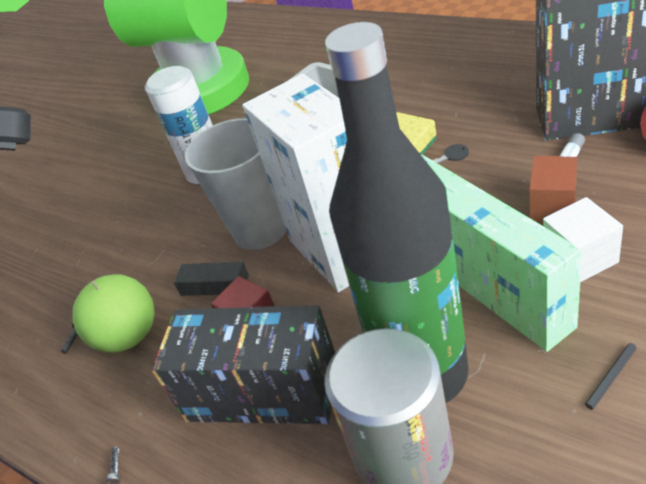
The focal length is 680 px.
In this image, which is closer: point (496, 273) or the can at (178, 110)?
Point (496, 273)
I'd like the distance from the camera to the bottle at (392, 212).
397 mm
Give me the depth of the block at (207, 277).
659 mm
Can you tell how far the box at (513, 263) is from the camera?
510 mm
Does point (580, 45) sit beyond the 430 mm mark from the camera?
Yes
